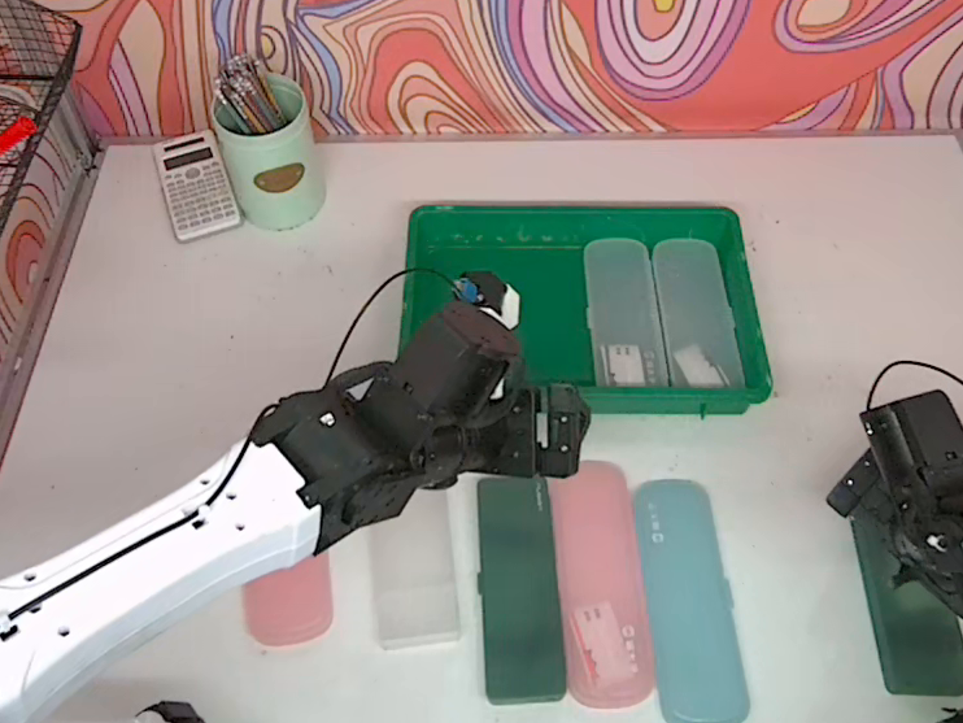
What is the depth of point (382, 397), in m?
0.596
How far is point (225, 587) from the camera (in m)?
0.498
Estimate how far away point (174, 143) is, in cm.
121.8
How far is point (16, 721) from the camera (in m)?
0.418
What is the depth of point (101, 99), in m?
1.217
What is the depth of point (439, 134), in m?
1.270
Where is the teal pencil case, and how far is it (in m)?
(700, 662), 0.822 m
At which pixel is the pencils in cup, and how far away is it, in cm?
(243, 88), 103.9 cm
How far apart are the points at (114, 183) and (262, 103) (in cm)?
26.8
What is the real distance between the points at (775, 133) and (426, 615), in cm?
77.1
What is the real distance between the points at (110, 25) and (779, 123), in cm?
85.2
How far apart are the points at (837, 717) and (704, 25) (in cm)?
74.6
